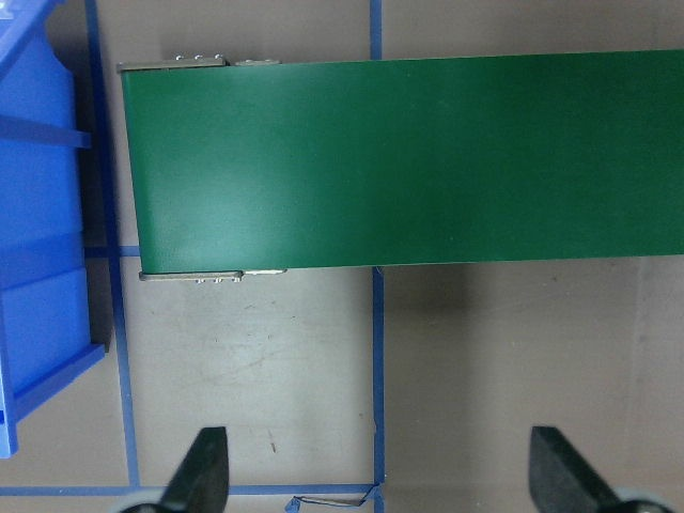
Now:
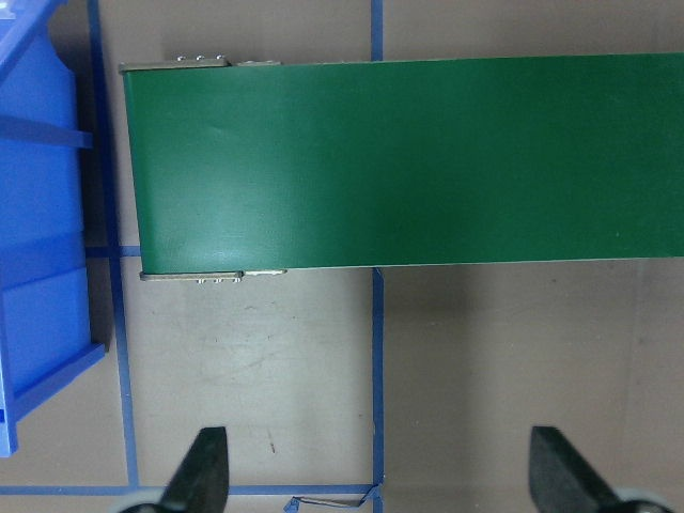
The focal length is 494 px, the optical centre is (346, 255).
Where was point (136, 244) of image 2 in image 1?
[135, 244]
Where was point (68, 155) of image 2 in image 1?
[67, 155]
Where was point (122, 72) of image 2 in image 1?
[120, 72]
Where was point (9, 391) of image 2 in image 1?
[9, 392]
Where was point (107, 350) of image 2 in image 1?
[107, 350]
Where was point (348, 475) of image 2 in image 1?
[349, 474]
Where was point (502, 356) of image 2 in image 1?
[503, 355]
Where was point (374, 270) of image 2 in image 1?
[374, 270]
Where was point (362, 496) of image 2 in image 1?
[363, 495]
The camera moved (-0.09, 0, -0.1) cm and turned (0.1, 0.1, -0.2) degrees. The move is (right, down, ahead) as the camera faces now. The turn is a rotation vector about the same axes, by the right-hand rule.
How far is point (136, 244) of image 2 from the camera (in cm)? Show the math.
In image 1: (135, 244)
Lens distortion: small
Without the rotation = (135, 244) rotated by (-0.1, -0.1, 0.2) degrees = (134, 244)
Shift in x = 134 - 136 = -2 px, too small to triangulate
Depth by eye: about 43.7 cm
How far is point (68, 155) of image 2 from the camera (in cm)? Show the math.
In image 1: (67, 155)
Lens distortion: small
Without the rotation = (67, 155) rotated by (-0.1, -0.1, 0.2) degrees = (66, 155)
Shift in x = 66 - 68 = -2 px, too small to triangulate
Depth by eye: about 40.2 cm
